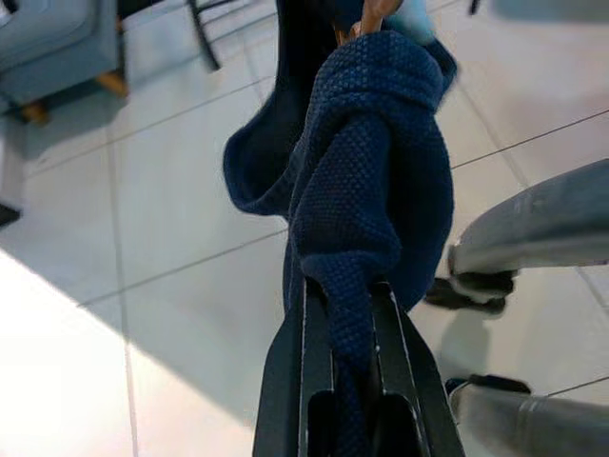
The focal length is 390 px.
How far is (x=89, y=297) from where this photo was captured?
3.353ft

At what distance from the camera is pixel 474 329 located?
0.834 metres

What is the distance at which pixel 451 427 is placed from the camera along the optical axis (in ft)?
0.207

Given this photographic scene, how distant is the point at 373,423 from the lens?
0.067 metres

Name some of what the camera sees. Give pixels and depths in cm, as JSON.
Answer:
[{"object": "blue knit cloth", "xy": [367, 189], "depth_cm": 8.4}]

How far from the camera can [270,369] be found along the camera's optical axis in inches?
2.87

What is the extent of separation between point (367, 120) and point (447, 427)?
0.062 m

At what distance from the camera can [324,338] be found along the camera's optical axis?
0.073 m

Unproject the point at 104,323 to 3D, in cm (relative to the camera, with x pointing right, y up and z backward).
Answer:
(-52.6, -24.7, -99.0)

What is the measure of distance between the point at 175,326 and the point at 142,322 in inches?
3.64

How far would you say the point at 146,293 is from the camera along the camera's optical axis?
39.43 inches

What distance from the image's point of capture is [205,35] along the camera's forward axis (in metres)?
1.243

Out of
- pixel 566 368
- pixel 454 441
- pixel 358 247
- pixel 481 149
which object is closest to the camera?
pixel 454 441

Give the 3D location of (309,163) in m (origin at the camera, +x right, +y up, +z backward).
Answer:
(0.000, 0.016, -0.097)

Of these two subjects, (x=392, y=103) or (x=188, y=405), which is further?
(x=188, y=405)

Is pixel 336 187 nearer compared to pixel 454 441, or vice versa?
pixel 454 441

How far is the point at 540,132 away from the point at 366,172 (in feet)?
3.573

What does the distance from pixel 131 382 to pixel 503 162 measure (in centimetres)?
106.6
